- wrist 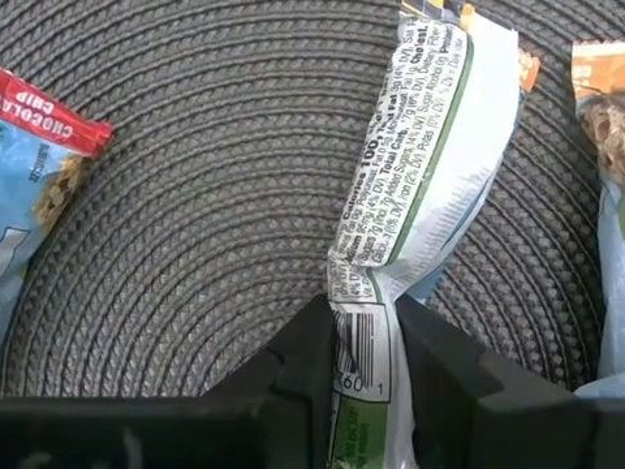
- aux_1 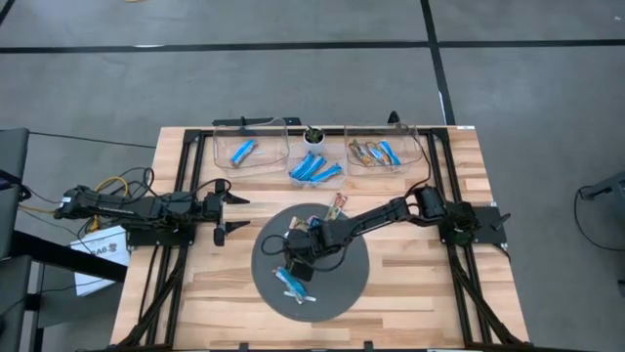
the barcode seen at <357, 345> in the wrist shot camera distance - 92 millimeters
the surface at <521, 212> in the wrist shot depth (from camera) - 114 millimeters
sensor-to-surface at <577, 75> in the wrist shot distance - 107 millimeters
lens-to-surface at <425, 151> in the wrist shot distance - 96 millimeters
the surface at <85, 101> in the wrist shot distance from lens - 120 millimeters
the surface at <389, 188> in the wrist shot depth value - 97 millimeters
